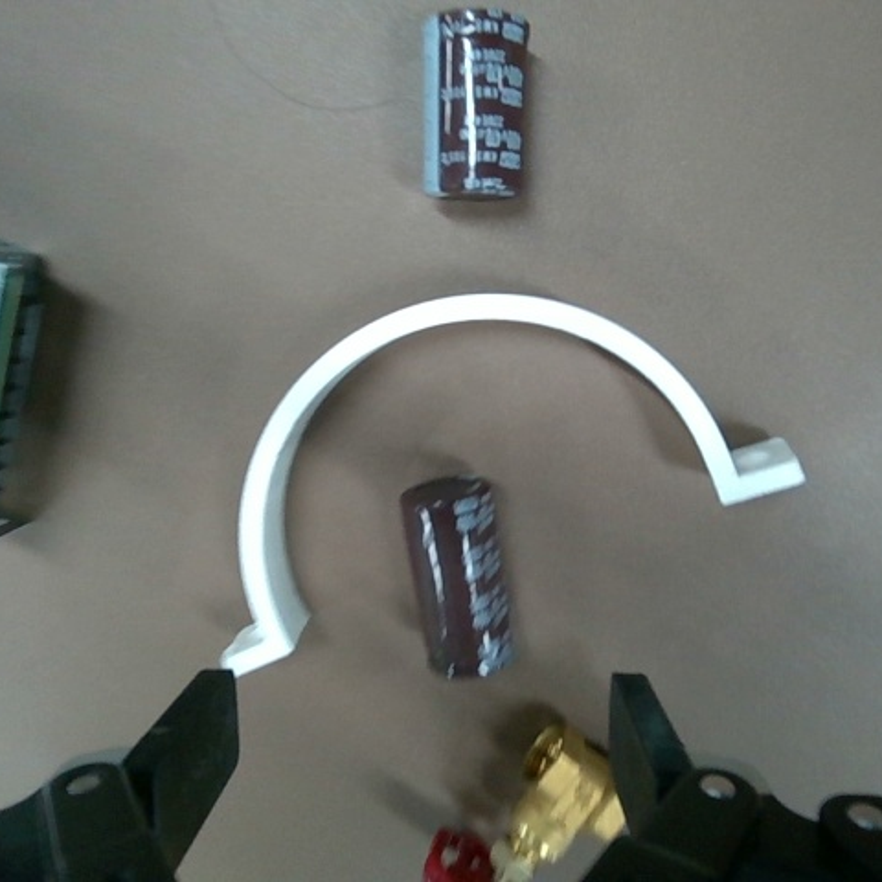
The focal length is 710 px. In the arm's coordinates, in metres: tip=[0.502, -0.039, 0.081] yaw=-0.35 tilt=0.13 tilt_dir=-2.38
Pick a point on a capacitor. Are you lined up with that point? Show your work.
Capacitor: at (462, 574)
Where the gripper would land: (446, 602)
Error right in the picture ~ 0.006 m
Error up in the picture ~ 0.010 m
Picture right, in the arm's axes = (cos(yaw), sin(yaw)) = (cos(-0.35), sin(-0.35)) = (0.939, -0.343)
Picture up, in the arm's axes = (-sin(yaw), cos(yaw)) = (0.343, 0.939)
Move = error right * picture right + error up * picture up = 0.006 * (0.939, -0.343) + 0.010 * (0.343, 0.939) = (0.009, 0.007) m
New position = tip + move = (0.502, -0.039) + (0.009, 0.007) = (0.511, -0.032) m
Distance to move = sqrt(0.009**2 + 0.007**2) = 0.011 m
Lined up (within 0.02 m)? 0.011 < 0.02, so yes
